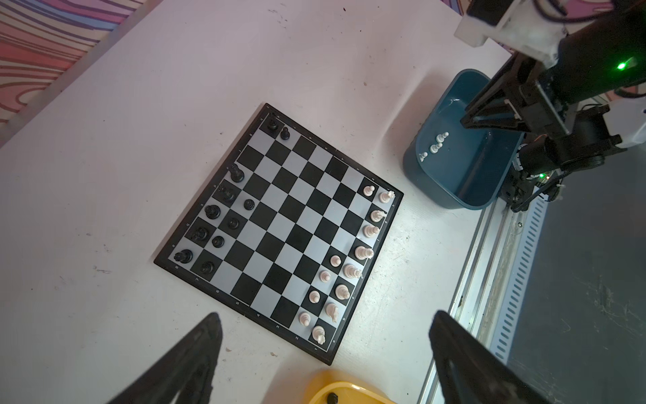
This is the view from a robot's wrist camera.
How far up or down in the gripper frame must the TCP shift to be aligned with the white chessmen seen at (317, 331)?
21.8 centimetres down.

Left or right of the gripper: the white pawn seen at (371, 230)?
Right.

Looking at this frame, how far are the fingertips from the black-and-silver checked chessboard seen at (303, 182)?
28.8 centimetres.

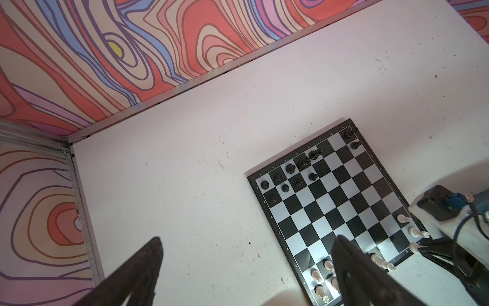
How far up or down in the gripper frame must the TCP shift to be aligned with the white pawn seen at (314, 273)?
25.8 centimetres down.

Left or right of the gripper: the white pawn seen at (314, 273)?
Right.

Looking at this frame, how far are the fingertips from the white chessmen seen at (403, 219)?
42.1 centimetres.

